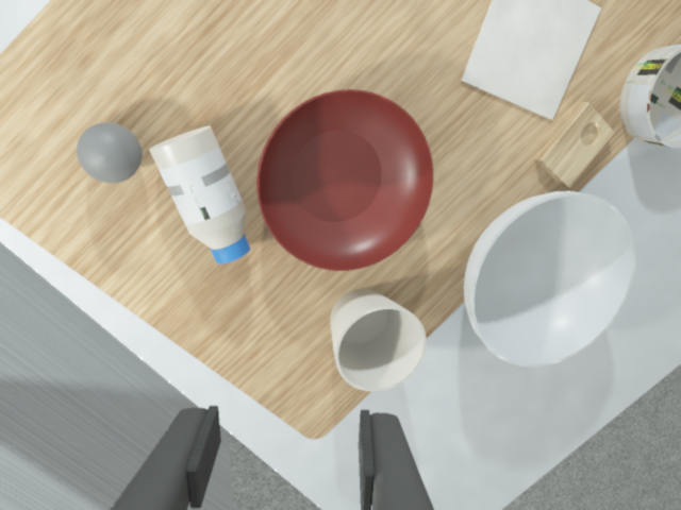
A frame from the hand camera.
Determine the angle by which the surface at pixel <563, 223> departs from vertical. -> 52 deg
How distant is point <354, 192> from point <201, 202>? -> 0.137 m
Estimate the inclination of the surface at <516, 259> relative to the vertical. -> 90 deg
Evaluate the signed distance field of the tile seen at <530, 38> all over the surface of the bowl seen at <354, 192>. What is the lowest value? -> 0.072 m
